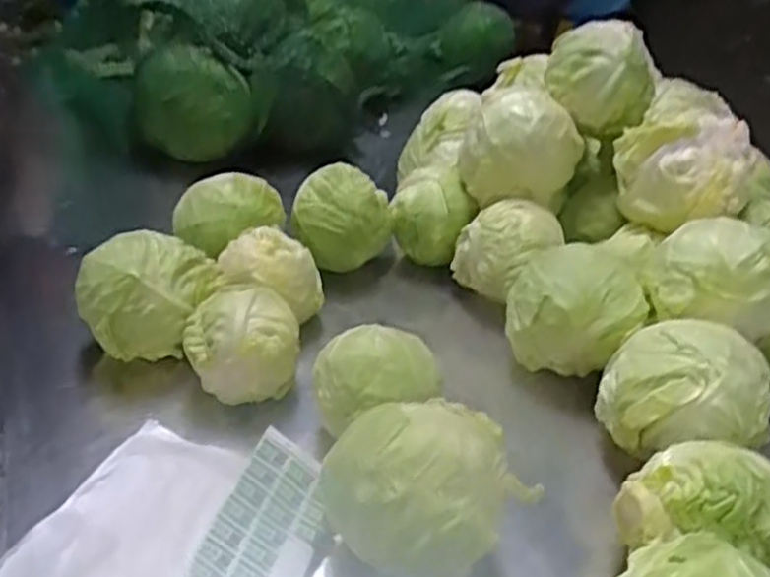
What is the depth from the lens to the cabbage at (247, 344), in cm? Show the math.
Edges: (240, 284), (240, 404)
True span parallel to the image plane ≈ 11.1 cm
Span in pixels = 404 − 284 = 120 px
Focal length ≈ 770 px
Depth = focal length × true span / span in pixels = 770 × 11.1 / 120 = 71.2 cm
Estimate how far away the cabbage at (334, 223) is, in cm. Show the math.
Edges: (340, 162), (340, 272)
True span parallel to the image plane ≈ 12.9 cm
Span in pixels = 272 − 162 = 110 px
Depth = focal length × true span / span in pixels = 770 × 12.9 / 110 = 90.3 cm
